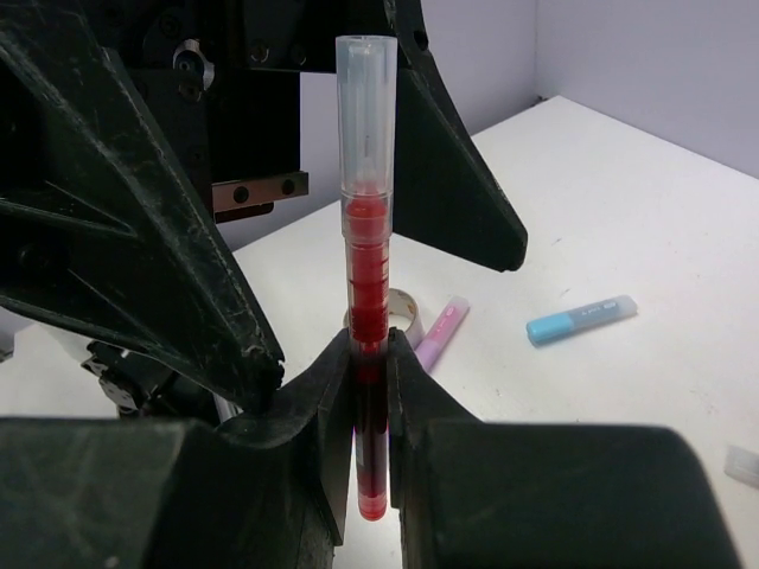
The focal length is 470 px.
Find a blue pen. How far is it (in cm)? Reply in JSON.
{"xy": [554, 326], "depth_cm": 49.0}
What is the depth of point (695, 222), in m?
0.57
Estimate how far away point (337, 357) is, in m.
0.12
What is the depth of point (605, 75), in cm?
73.1
